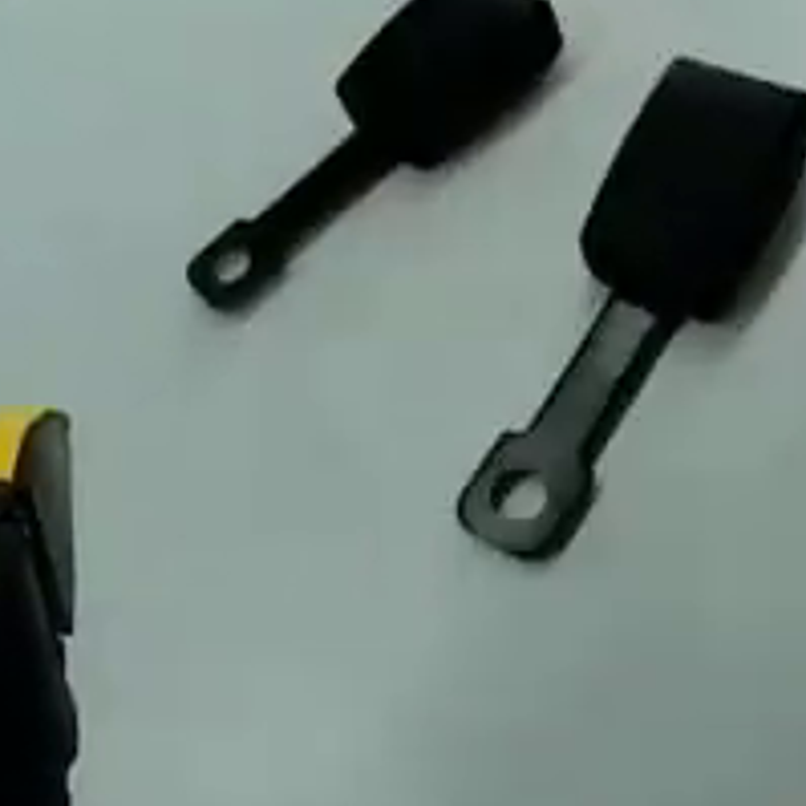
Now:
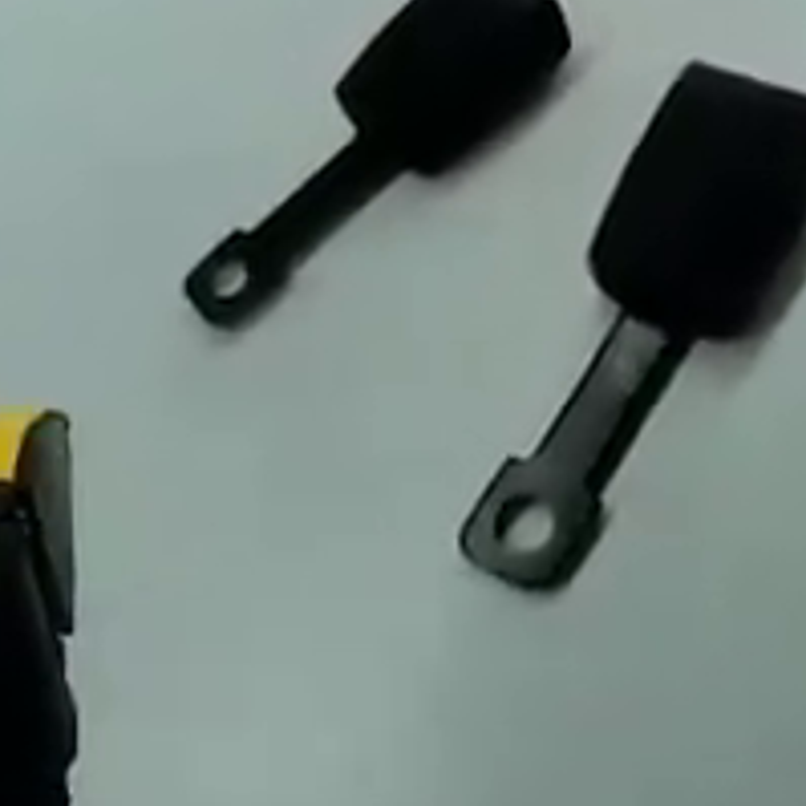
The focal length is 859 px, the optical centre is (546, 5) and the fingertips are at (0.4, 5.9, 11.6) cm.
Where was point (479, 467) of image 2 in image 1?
[477, 442]
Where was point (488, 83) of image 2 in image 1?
[482, 80]
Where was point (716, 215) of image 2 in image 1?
[701, 203]
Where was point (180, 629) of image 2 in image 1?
[178, 605]
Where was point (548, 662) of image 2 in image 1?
[541, 633]
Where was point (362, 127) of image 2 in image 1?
[360, 123]
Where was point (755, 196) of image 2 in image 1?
[738, 184]
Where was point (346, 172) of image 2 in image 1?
[344, 165]
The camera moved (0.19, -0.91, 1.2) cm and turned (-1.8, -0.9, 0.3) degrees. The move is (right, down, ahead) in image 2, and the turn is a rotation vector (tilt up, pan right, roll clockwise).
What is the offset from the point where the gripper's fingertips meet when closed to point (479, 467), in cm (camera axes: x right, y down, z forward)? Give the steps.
In image 1: (477, 442)
Lens distortion: too large to triangulate
Depth ~ 20.1 cm
Right of the camera ~ -1.7 cm
Down from the camera ~ 12.1 cm
From the fingertips = (right, down, depth) - fingertips = (-1.7, 12.1, 20.1) - (0.4, 5.9, 11.6) = (-2.1, 6.2, 8.5) cm
Between the fingers? no
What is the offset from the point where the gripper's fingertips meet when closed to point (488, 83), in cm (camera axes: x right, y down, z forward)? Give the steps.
In image 1: (482, 80)
Lens distortion: small
Without the rotation = (482, 80) rotated by (1.8, 0.9, -0.3) degrees = (496, 53)
Parallax in y = 53 - 83 = -30 px
Pixels from centre = 53 - 5 = 48 px
Depth = (focal length * move down - pixels from centre * move ahead) / parallax = (859 * (-0.91) - 48 * 1.2) / (-30) = (-781.69 - 57.6) / (-30) = -839.29 / (-30) = 28.0 cm
Right of the camera = (x - centre x) * depth / focal length = (488 - 546) * 28.0 / 859 = -1.9 cm
Down from the camera = (y - centre y) * depth / focal length = (83 - 5) * 28.0 / 859 = 2.5 cm
From the fingertips = (right, down, depth) - fingertips = (-1.9, 2.5, 28.0) - (0.4, 5.9, 11.6) = (-2.3, -3.4, 16.4) cm
Between the fingers? no
